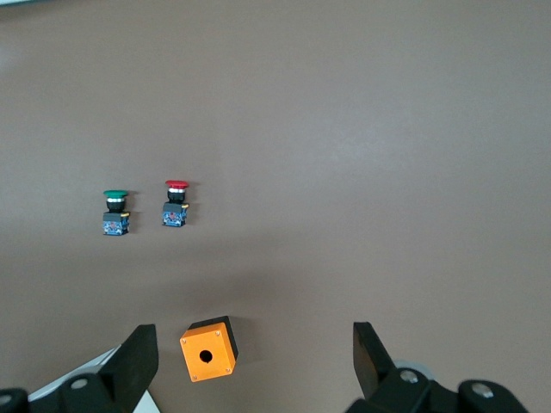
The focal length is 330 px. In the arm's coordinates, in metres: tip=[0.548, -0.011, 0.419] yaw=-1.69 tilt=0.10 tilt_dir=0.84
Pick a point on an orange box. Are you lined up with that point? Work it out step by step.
Orange box: at (207, 343)
Where the gripper would land: (289, 228)
Error right in the image ≈ -0.133 m
Error up in the image ≈ -0.185 m
Image right, in the arm's axes = (cos(yaw), sin(yaw)) = (cos(-1.69), sin(-1.69)) = (-0.119, -0.993)
Image up, in the arm's axes = (-sin(yaw), cos(yaw)) = (0.993, -0.119)
Move = error right * image right + error up * image up = -0.133 * (-0.119, -0.993) + (-0.185) * (0.993, -0.119) = (-0.168, 0.154) m
Target = tip + move = (0.548, -0.011) + (-0.168, 0.154) = (0.380, 0.143) m
Length of the move = sqrt((-0.168)^2 + 0.154^2) = 0.228 m
Lined up (within 0.02 m)? 0.228 >= 0.02, so no
